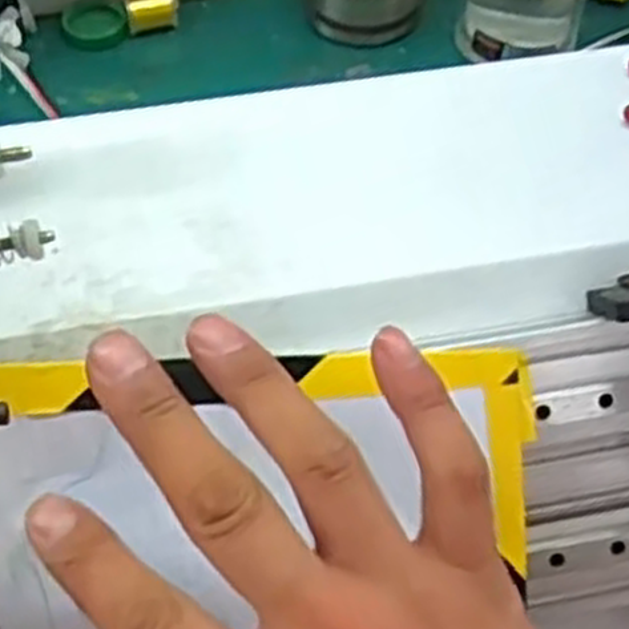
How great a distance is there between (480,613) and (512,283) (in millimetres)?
165

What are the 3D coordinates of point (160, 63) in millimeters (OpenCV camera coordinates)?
(-100, -163, 681)

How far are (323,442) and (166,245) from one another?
163 mm

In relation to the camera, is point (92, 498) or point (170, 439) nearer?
point (170, 439)

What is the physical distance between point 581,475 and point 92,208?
227mm

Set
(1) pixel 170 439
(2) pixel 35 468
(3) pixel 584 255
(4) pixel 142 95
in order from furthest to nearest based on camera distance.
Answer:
(4) pixel 142 95
(3) pixel 584 255
(2) pixel 35 468
(1) pixel 170 439

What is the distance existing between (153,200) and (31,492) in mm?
134

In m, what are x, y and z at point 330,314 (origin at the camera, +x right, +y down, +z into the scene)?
(0.006, 0.000, 0.409)

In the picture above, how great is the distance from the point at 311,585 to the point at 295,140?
230mm

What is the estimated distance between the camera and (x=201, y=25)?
2.290ft

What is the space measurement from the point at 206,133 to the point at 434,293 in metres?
0.122

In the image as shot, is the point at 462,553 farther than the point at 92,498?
No

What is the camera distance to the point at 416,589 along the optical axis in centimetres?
27.9

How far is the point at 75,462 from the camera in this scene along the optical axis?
1.180 ft

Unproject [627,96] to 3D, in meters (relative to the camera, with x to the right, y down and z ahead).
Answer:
(0.139, -0.097, 0.467)

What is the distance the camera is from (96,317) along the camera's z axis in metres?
0.399

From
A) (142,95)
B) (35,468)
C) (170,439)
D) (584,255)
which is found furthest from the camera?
(142,95)

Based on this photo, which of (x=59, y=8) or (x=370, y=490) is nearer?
(x=370, y=490)

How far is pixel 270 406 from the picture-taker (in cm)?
29.0

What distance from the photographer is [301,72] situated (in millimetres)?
682

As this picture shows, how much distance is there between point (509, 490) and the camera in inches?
14.45

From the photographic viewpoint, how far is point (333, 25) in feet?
2.248

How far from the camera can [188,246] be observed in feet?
1.380
